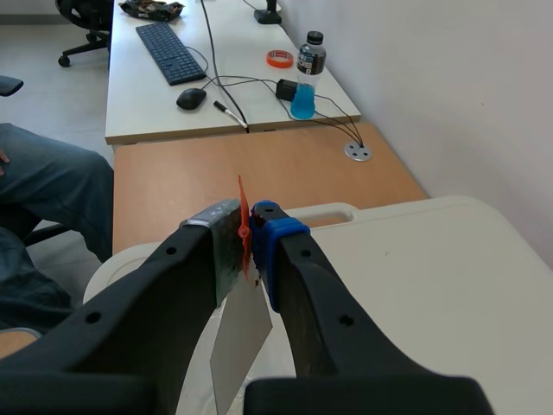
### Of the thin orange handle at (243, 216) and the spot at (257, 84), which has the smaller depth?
The thin orange handle at (243, 216)

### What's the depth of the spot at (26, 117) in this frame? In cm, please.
Roughly 191.1 cm

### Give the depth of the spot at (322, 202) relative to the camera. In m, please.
Roughly 0.747 m

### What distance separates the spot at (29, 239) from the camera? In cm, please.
Roughly 126.1 cm

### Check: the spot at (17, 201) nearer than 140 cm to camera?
Yes

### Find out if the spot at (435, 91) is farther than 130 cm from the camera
No

